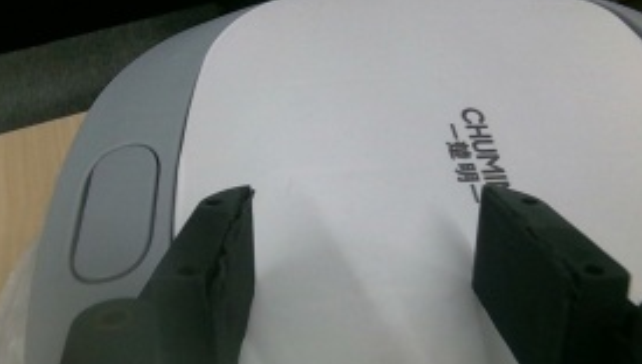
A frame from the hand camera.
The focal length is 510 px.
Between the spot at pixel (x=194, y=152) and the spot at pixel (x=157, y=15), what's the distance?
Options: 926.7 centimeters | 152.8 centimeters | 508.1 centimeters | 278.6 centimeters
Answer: 152.8 centimeters
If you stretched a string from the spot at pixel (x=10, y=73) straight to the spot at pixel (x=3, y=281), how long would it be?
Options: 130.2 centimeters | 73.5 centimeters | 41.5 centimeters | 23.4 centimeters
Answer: 130.2 centimeters
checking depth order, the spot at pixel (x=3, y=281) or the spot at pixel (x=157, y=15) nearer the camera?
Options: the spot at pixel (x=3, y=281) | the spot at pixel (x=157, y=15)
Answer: the spot at pixel (x=3, y=281)
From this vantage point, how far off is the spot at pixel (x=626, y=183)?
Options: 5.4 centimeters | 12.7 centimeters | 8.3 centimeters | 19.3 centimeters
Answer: 12.7 centimeters
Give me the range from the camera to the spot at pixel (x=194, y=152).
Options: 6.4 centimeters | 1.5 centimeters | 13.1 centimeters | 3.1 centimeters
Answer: 13.1 centimeters
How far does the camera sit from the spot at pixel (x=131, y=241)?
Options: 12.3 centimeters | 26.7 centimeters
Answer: 12.3 centimeters
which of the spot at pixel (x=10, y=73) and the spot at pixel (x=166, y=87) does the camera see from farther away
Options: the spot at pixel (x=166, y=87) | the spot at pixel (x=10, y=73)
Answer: the spot at pixel (x=10, y=73)
